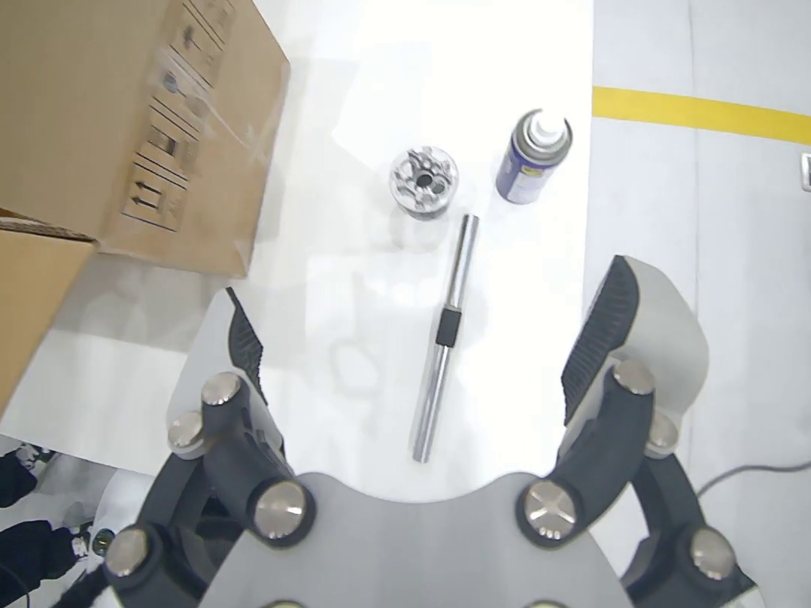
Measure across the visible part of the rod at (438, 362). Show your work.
Real size ≈ 22.1 cm
Edge pixels: (416, 461), (473, 215)
Size in pixels = sqrt((473 - 416)^2 + (461 - 215)^2) = 253 px
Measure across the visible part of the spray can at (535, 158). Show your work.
Real size ≈ 4.0 cm
Edge pixels: (507, 147), (557, 168)
Size in pixels = sqrt((557 - 507)^2 + (168 - 147)^2) = 54 px
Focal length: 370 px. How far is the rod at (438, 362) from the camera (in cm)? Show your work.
Distance from the camera = focal length * real size / size in pixels = 370 * 22.1 / 253 = 32.3 cm
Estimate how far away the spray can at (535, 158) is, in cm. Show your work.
Distance from the camera = focal length * real size / size in pixels = 370 * 4.0 / 54 = 27.4 cm
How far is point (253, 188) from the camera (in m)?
0.350
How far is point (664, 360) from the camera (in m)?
0.080
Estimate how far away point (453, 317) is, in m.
0.328
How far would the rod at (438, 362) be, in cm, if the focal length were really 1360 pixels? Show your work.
Distance from the camera = focal length * real size / size in pixels = 1360 * 22.1 / 253 = 118.8 cm
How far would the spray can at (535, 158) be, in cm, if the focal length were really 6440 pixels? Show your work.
Distance from the camera = focal length * real size / size in pixels = 6440 * 4.0 / 54 = 477.0 cm
